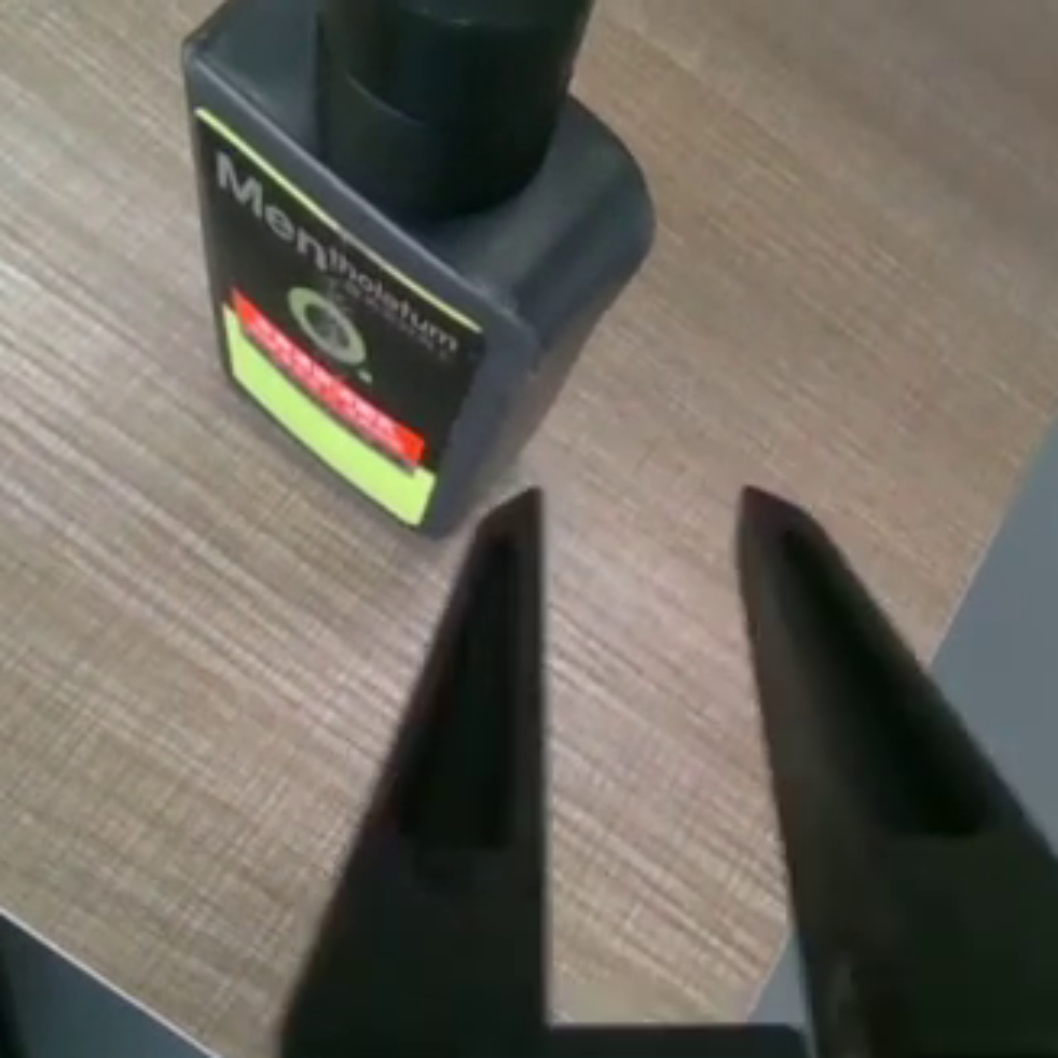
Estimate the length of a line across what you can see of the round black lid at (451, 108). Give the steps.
Real size ≈ 2.9 cm
Edge pixels: (318, 108), (561, 108)
Size in the image = 561 - 318 = 243 px
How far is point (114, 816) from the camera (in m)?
0.203
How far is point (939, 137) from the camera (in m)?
0.316
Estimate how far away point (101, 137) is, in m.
0.246
